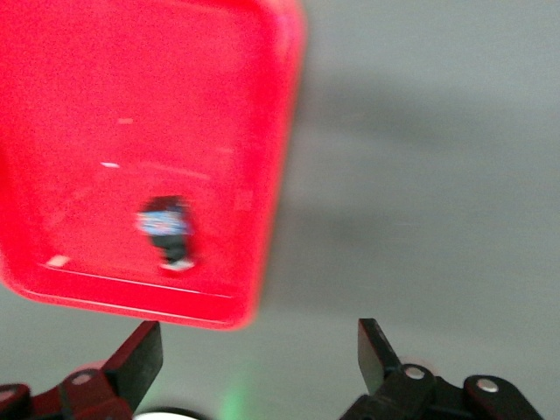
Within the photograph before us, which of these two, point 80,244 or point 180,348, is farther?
point 180,348

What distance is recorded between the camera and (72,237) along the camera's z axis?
351mm

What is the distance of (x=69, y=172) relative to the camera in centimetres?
31.0

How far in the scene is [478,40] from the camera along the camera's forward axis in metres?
0.24

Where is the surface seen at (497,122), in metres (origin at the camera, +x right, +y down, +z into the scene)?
(0.170, -0.072, 0.267)

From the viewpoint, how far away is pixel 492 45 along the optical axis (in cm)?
23.8

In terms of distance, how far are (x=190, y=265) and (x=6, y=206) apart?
185 mm

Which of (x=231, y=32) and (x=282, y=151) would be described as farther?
(x=282, y=151)

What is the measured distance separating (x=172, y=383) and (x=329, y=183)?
387 millimetres

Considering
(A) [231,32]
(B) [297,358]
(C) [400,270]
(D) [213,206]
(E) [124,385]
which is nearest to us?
(E) [124,385]

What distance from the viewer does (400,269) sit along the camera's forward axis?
1.153 feet

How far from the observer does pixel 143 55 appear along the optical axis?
0.827 ft

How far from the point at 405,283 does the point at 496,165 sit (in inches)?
5.76

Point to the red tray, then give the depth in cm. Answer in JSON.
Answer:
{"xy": [132, 88], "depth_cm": 26.6}

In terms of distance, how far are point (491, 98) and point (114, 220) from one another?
35.1cm

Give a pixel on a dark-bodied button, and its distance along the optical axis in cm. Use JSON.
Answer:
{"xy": [165, 229], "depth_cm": 30.2}

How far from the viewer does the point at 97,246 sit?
1.168ft

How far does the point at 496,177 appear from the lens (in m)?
0.29

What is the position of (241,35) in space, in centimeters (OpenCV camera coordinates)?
(-3.0, -12.7, 24.1)
